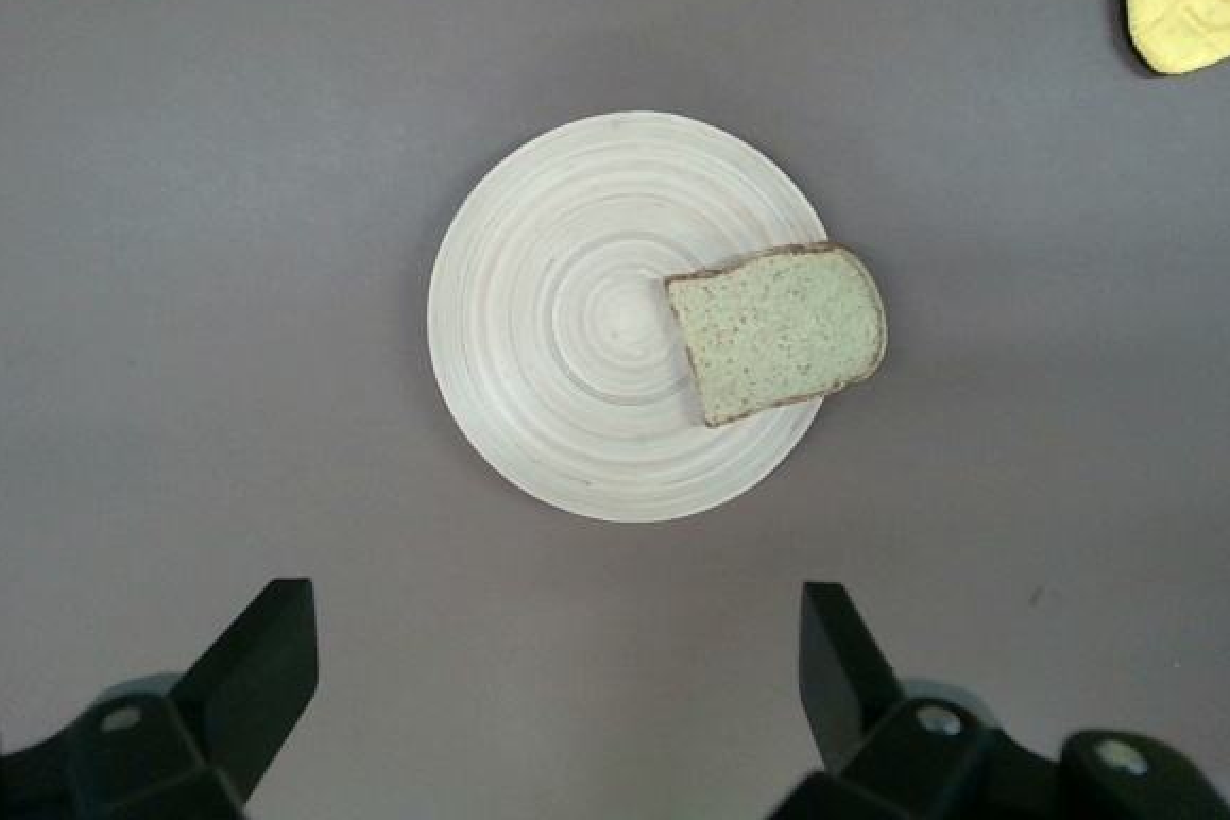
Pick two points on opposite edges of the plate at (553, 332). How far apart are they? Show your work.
Actual size ≈ 30.4 cm
Opposite edges: (617, 519), (632, 113)
Size in the image = √((632 - 617)² + (519 - 113)²) = 406 px
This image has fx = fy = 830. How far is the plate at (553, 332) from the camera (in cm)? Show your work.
Distance = focal length · actual size / size in the image = 830 · 30.4 / 406 = 62.1 cm
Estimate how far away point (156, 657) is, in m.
0.675
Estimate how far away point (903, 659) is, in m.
0.686
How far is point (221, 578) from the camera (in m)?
0.667
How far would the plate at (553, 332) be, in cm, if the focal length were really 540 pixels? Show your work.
Distance = focal length · actual size / size in the image = 540 · 30.4 / 406 = 40.4 cm
